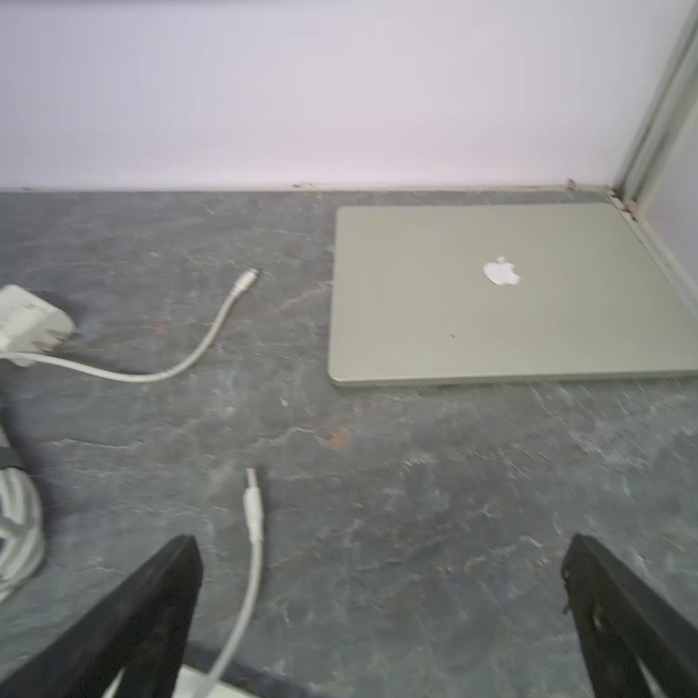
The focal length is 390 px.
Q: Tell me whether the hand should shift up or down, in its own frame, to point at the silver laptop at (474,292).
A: You'd move down.
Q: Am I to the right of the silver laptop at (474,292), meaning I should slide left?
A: no
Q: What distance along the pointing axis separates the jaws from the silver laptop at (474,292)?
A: 0.266 m along the approach axis.
